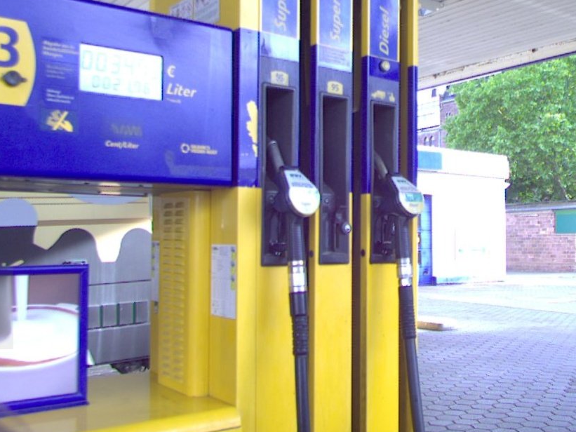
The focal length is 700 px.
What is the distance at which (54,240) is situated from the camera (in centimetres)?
504

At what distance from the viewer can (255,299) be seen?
18251mm

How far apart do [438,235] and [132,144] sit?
887 inches

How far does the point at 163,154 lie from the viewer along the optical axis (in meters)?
1.32

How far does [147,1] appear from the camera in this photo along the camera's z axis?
1360 mm

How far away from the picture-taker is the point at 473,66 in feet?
43.6

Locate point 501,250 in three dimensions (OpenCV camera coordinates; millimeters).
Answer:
(7827, 1232, 24788)

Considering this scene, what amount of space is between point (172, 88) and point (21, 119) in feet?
0.97

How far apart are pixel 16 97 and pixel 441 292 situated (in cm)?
1921

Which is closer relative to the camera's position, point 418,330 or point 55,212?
point 55,212

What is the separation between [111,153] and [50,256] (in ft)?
13.7

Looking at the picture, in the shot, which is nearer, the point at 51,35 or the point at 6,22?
the point at 6,22

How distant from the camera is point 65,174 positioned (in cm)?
144

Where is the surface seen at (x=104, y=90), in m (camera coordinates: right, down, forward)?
(-0.39, -0.26, 1.56)

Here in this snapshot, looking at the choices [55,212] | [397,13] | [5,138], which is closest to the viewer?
[5,138]

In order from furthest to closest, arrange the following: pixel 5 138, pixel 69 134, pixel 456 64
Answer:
pixel 456 64, pixel 69 134, pixel 5 138

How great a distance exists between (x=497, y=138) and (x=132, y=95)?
36703mm

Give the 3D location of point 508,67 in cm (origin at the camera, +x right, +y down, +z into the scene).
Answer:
(415, -268, 1268)

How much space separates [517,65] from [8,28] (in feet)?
40.6

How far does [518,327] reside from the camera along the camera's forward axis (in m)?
11.3

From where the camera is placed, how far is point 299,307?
50.0 feet

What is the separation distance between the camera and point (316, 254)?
20414 mm

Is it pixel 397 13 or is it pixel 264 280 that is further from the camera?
pixel 264 280
